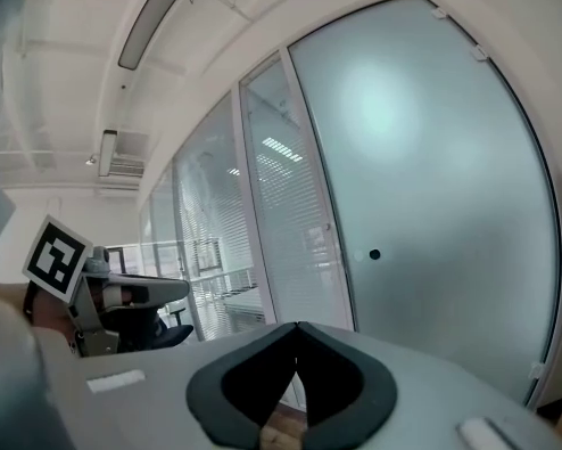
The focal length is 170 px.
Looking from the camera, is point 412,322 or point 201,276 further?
point 201,276

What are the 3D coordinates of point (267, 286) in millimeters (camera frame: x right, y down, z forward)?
(-70, 311, 843)

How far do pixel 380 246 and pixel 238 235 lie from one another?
2.455 ft

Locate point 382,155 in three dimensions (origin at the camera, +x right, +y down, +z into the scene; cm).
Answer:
(35.5, -25.6, 53.3)

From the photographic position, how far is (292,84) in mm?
740

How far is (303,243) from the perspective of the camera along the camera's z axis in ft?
2.401

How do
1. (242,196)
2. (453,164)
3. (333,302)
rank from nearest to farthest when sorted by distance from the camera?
1. (453,164)
2. (333,302)
3. (242,196)

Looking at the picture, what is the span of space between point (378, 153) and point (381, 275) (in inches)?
17.44

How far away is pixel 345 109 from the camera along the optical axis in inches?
24.16

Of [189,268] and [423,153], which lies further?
[189,268]

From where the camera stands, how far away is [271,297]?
0.834 m

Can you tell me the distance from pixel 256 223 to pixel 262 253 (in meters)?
0.154

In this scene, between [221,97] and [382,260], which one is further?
[221,97]

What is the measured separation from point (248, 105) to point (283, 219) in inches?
29.77

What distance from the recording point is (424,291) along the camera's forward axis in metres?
0.437

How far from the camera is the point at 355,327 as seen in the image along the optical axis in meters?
0.581

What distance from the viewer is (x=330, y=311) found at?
0.649 m

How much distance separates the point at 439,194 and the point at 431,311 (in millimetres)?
402

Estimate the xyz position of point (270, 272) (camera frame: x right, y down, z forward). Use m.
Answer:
(-0.057, 0.240, 0.850)

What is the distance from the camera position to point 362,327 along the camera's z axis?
0.568 meters

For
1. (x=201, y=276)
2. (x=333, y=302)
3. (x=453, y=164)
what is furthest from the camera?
(x=201, y=276)

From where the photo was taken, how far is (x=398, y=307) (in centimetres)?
48.9

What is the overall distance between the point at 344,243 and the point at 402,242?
21.2cm
